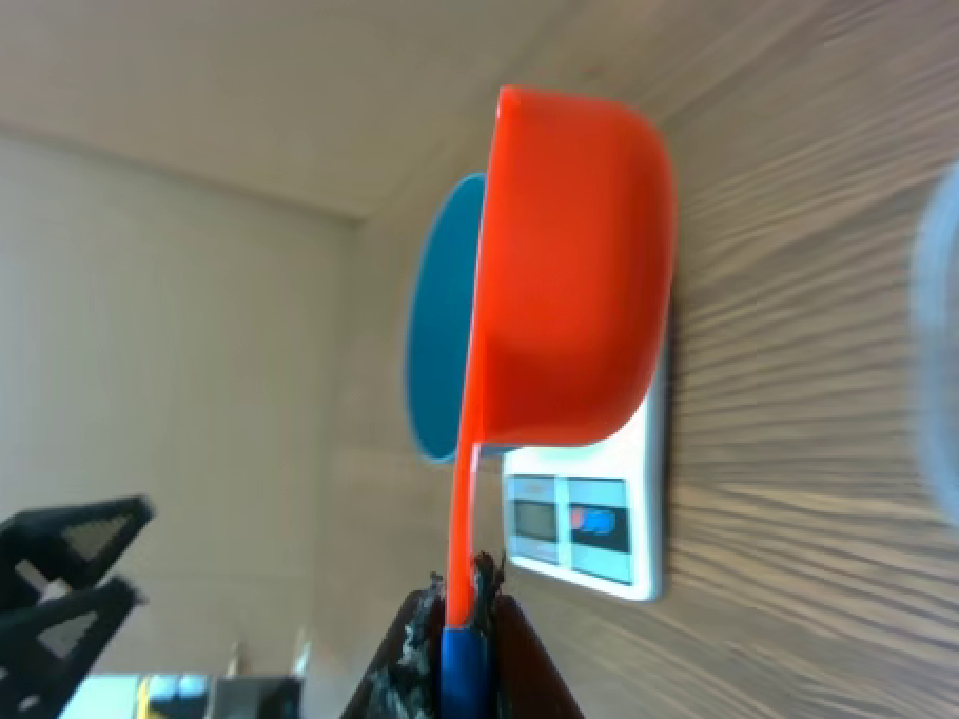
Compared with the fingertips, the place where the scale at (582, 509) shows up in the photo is higher.
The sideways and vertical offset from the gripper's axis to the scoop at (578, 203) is 0.6 inches right and 2.1 inches up.
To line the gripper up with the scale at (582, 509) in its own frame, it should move 2.2 inches right and 6.4 inches down.
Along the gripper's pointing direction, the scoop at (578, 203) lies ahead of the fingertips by 1.1 inches.
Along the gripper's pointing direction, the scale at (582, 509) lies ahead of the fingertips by 10.1 inches.
